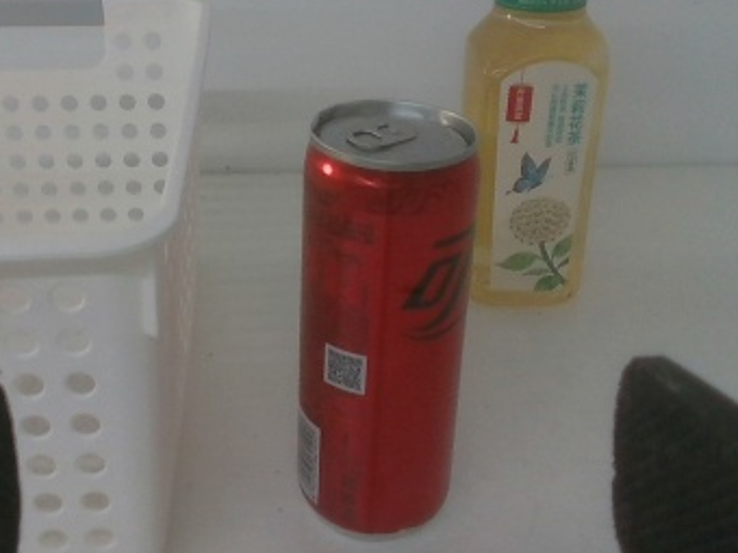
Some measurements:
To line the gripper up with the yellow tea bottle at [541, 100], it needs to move eleven centimetres to the right.
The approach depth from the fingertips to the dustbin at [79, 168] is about forty centimetres.
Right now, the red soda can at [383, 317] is nineteen centimetres from the gripper tips.
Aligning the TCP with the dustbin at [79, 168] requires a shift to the left.
